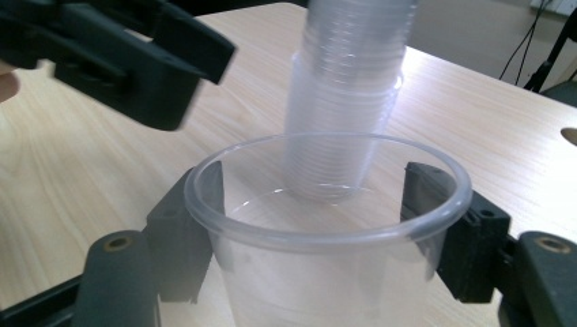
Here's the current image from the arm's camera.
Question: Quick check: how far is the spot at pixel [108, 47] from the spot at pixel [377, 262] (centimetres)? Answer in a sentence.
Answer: In the real scene, the spot at pixel [108, 47] and the spot at pixel [377, 262] are separated by 8.9 centimetres, point to point.

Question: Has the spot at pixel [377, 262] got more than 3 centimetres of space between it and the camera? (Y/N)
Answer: Y

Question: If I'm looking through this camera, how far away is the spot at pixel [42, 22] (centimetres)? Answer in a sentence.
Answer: The spot at pixel [42, 22] has a depth from the camera of 7.9 centimetres.

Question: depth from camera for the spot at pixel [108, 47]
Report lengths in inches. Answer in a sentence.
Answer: The camera sees the spot at pixel [108, 47] at a depth of 3.2 inches.

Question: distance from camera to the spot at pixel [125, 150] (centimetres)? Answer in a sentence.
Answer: The z-distance from the camera to the spot at pixel [125, 150] is 24.4 centimetres.

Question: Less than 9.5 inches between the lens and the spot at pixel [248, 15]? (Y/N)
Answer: N

